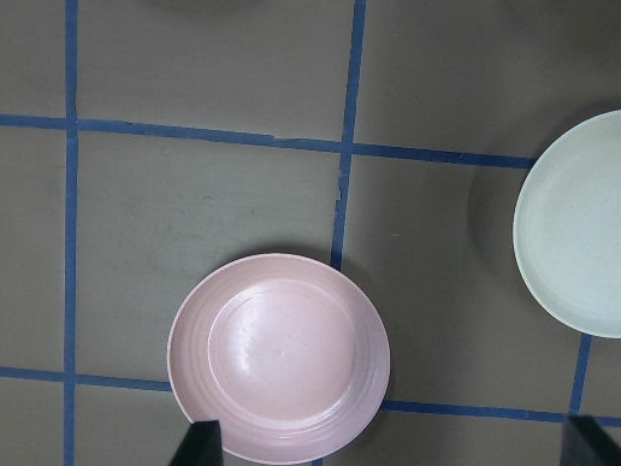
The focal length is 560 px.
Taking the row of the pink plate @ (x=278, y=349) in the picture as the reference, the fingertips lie below it.
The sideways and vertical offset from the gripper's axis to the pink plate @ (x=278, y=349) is 8 centimeters to the left and 9 centimeters down.
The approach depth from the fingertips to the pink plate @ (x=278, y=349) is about 35 centimeters.
